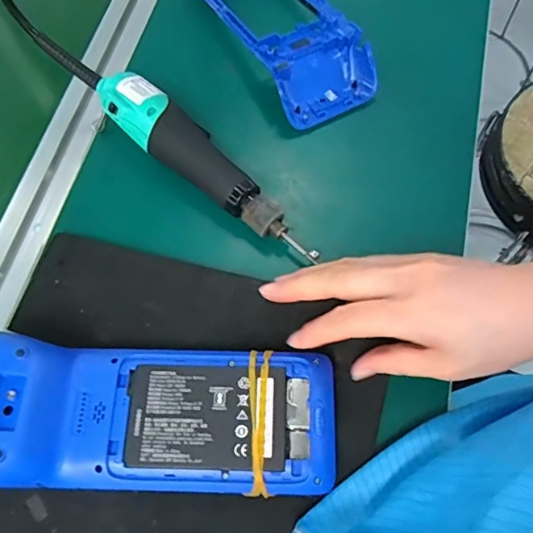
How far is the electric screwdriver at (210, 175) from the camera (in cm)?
36.5
